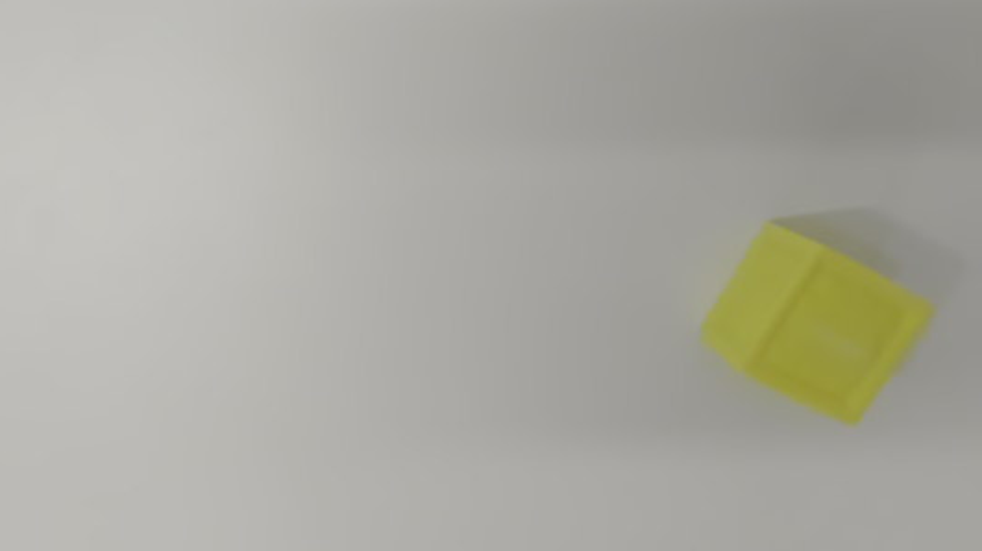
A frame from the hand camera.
Would you mind estimating how wide the yellow cube is in cm? Digits only. -> 7.1
